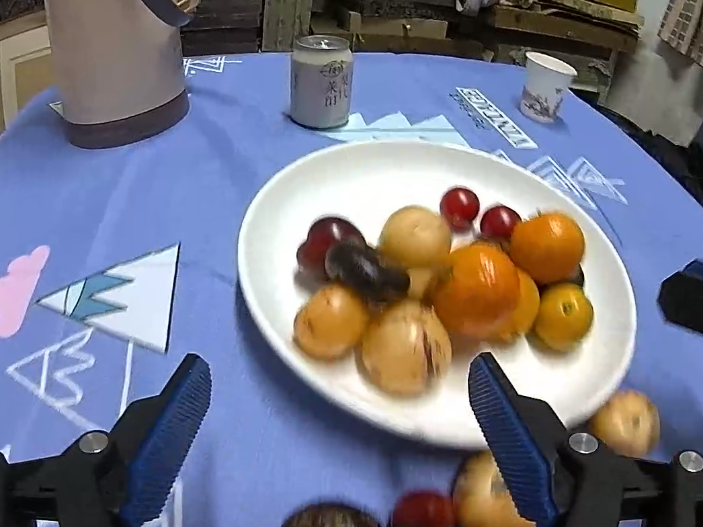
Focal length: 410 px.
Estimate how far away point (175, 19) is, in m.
0.347
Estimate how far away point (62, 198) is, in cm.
31.5
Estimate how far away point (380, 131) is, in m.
0.433
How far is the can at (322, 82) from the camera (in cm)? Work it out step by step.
Real span: about 6.4 cm
Opposite edges: (289, 81), (352, 83)
Apparent span = sqrt((352 - 289)^2 + (83 - 81)^2) = 63 px
Depth = focal length * real span / apparent span = 410 * 6.4 / 63 = 41.7 cm
